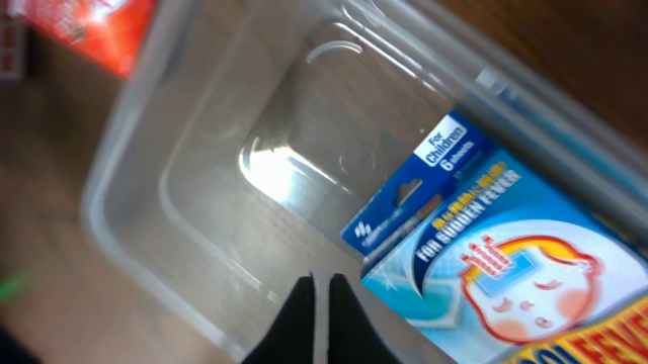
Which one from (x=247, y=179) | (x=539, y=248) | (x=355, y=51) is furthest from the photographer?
(x=247, y=179)

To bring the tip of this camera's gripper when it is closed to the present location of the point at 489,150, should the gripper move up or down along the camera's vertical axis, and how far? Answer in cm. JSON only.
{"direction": "up", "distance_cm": 5.0}

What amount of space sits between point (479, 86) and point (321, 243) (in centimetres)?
13.0

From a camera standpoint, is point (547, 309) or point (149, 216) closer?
point (547, 309)

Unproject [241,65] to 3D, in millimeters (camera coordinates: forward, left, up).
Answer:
(194, 47, 68)

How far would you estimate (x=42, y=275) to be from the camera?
285 mm

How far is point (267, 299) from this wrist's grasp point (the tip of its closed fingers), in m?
0.157

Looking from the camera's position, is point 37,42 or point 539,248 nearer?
point 539,248

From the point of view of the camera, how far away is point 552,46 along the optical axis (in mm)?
157

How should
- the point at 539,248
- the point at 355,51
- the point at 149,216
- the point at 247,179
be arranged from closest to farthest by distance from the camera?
the point at 539,248, the point at 355,51, the point at 247,179, the point at 149,216

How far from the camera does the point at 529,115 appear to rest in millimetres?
168

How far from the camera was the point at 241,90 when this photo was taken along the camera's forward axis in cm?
19.9

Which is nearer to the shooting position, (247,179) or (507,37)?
(507,37)

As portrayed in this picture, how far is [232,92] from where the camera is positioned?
200 millimetres

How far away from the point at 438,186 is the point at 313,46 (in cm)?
10.3

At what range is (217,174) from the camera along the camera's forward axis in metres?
0.218

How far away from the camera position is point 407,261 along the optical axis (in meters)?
0.170

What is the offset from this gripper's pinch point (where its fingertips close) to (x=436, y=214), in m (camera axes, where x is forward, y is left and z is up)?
(0.064, -0.056, 0.018)

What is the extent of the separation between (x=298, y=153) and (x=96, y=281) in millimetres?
213

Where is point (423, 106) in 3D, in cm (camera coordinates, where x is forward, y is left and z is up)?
(17.8, -5.6, 4.0)

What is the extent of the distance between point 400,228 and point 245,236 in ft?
0.350

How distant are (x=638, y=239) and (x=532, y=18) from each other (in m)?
0.128

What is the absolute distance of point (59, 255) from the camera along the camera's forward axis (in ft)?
0.899

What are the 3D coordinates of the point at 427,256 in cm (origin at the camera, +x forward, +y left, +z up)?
(16.7, -5.4, -3.9)

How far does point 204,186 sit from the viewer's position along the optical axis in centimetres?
22.3

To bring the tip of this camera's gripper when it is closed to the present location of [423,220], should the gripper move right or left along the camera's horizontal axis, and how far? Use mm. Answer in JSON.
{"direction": "right", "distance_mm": 51}

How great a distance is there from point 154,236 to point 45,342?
0.620 ft
